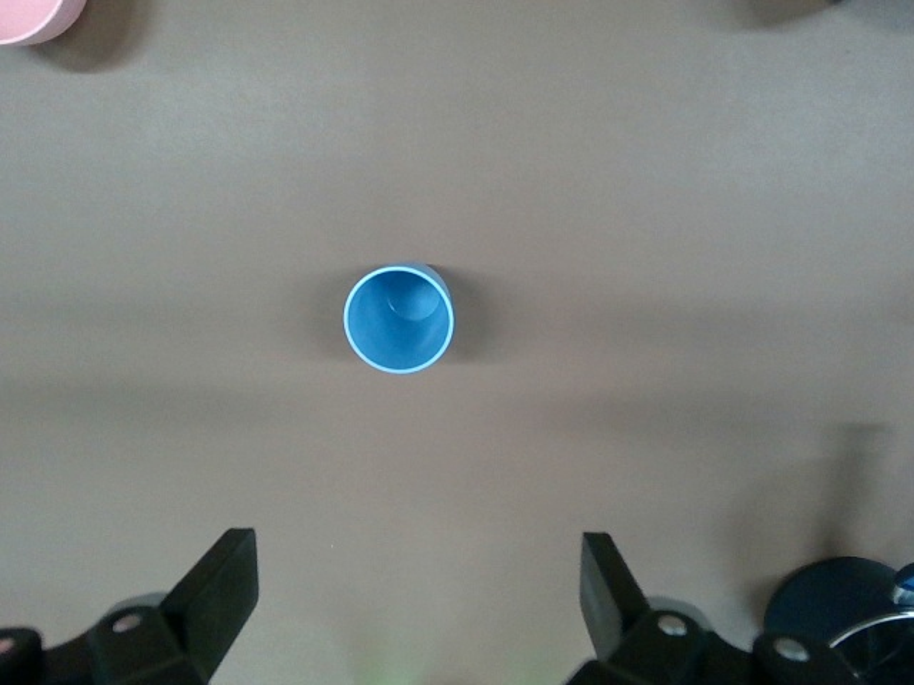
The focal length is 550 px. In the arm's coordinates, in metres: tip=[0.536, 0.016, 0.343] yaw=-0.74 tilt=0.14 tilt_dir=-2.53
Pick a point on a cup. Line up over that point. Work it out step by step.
Cup: pixel (397, 313)
Spot straight below the gripper: (455, 315)
Gap right in the image ≈ -0.051 m
Gap up in the image ≈ 0.004 m
Image right, in the arm's axes = (cos(yaw), sin(yaw)) = (cos(-0.74), sin(-0.74)) = (0.738, -0.674)
Image up, in the arm's axes = (-sin(yaw), cos(yaw)) = (0.674, 0.738)
Move = gap right · image right + gap up · image up = -0.051 · (0.738, -0.674) + 0.004 · (0.674, 0.738) = (-0.035, 0.037) m
Goal = tip + move = (0.536, 0.016) + (-0.035, 0.037) = (0.501, 0.053) m
Length of the move = √((-0.035)² + 0.037²) = 0.051 m
Lined up already (within 0.02 m)? 0.051 ≥ 0.02, so no
